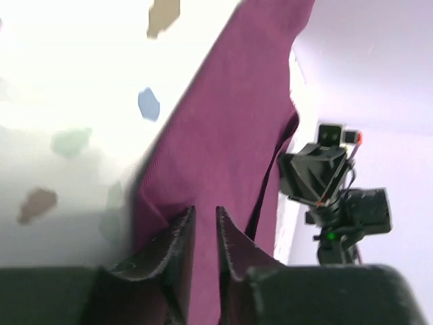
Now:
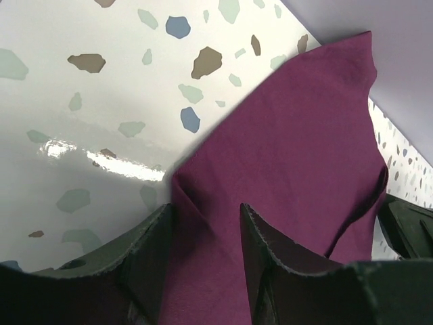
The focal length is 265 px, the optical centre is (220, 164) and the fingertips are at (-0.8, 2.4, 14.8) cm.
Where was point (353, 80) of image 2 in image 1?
[289, 28]
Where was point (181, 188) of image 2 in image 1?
[146, 199]
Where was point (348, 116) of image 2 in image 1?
[278, 67]
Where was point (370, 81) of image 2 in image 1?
[300, 29]
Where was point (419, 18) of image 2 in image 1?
out of view
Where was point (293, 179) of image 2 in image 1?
[240, 146]
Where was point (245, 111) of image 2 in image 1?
[206, 79]
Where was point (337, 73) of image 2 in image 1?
[278, 21]
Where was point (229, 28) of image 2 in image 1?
out of view
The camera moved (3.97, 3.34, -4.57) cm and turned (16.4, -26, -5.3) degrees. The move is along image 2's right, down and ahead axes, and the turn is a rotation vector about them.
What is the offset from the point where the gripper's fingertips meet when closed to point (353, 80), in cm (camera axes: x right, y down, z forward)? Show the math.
In image 1: (289, 28)
Lens distortion: small
Corrected for the turn = (289, 28) rotated by (-16.4, 26, 5.3) degrees = (441, 106)
Parallax in x = 441 - 353 = 88 px
Pixels from centre = 441 - 220 = 221 px
Depth = (focal length * move right - pixels from centre * move ahead) / parallax = (265 * 3.97 - 221 * (-4.57)) / 88 = (1052.05 - (-1009.97)) / 88 = 2062.02 / 88 = 23.4 cm
Right of the camera ≈ 11.9 cm
Down from the camera ≈ -7.6 cm
From the fingertips = (right, down, depth) - fingertips = (11.9, -7.6, 23.4) - (-0.8, 2.4, 14.8) = (12.7, -10.0, 8.6) cm
Would the fingertips close on that exact spot? no
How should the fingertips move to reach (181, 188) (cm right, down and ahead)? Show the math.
In image 1: (146, 199)
Lens distortion: small
Corrected for the turn = (146, 199) rotated by (-16.4, 26, 5.3) degrees = (261, 279)
Parallax in y = 279 - 188 = 91 px
Pixels from centre = 279 - 164 = 115 px
Depth = (focal length * move down - pixels from centre * move ahead) / parallax = (265 * 3.34 - 115 * (-4.57)) / 91 = (885.1 - (-525.55)) / 91 = 1410.65 / 91 = 15.5 cm
Right of the camera = (x - centre x) * depth / focal length = (181 - 220) * 15.5 / 265 = -2.3 cm
Down from the camera = (y - centre y) * depth / focal length = (188 - 164) * 15.5 / 265 = 1.4 cm
From the fingertips = (right, down, depth) - fingertips = (-2.3, 1.4, 15.5) - (-0.8, 2.4, 14.8) = (-1.5, -1.0, 0.7) cm
Would the fingertips close on that exact spot? maybe
